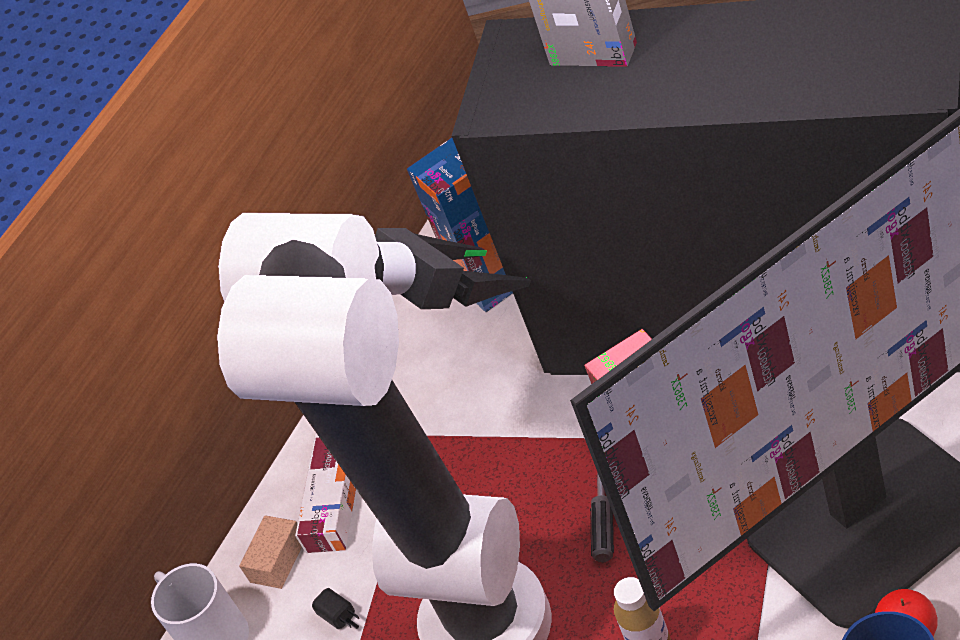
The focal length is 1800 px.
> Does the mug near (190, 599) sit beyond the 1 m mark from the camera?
yes
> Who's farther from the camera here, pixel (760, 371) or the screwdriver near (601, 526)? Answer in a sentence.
The screwdriver near (601, 526) is farther.
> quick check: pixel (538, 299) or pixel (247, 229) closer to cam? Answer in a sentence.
Pixel (247, 229) is in front.
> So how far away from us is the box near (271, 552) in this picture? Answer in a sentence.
That's 2.00 m.
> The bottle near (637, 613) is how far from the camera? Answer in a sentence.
It's 1.76 m away.
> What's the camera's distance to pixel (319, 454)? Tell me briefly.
2.07 m, roughly.
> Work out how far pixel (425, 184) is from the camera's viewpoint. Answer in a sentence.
The depth is 2.06 m.
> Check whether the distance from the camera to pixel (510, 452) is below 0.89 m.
no
